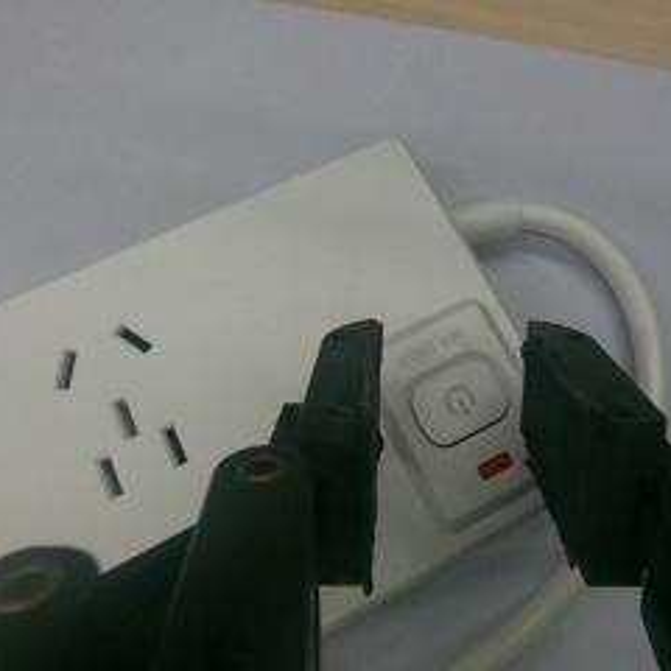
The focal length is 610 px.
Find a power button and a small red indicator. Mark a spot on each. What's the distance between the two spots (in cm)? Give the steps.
Power button: at (448, 406), depth ≈ 11.5 cm
Small red indicator: at (490, 468), depth ≈ 11.2 cm
Difference across the image ≈ 1.3 cm
Depth difference = 11.5 − 11.2 = 0.3 cm
Total distance = √(difference across the image² + depth difference²) = √(1.3² + 0.3²) = 1.3 cm
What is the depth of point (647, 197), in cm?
16.2
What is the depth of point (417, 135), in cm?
16.6
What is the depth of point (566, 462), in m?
0.080
